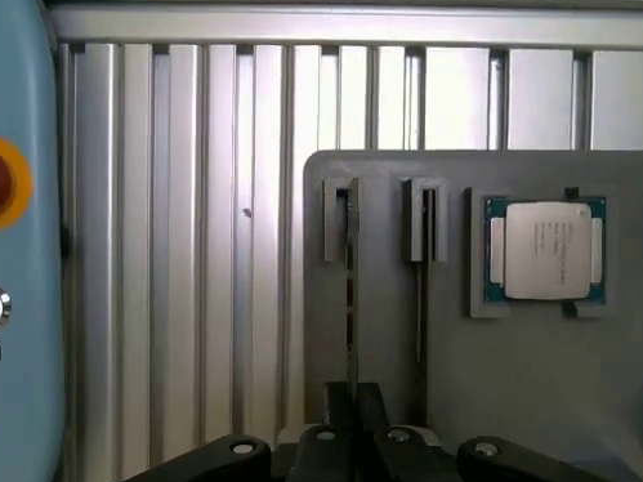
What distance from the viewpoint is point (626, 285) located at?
233 mm

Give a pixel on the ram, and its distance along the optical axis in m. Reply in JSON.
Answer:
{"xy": [349, 303], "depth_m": 0.233}

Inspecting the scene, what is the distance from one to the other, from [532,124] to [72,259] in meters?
0.229

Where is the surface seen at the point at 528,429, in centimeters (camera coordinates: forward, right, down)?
(23.4, 9.6, 8.7)

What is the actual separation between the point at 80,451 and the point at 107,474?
17mm

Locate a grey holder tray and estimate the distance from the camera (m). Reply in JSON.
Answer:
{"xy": [518, 367], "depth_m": 0.233}

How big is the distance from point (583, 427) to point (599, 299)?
0.200ft

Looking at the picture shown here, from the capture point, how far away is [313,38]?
240mm

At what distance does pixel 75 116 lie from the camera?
9.55 inches

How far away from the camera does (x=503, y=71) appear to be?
24.4 centimetres

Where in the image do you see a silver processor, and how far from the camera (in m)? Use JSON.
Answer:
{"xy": [544, 253], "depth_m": 0.219}

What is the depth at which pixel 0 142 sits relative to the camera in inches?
7.72

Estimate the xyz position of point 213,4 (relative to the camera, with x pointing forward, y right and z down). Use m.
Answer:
(0.244, -0.053, -0.115)

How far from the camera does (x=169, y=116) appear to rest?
24.3cm

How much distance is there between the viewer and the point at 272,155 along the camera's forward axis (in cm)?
24.3

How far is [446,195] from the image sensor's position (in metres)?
0.230

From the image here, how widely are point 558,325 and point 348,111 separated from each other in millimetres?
139
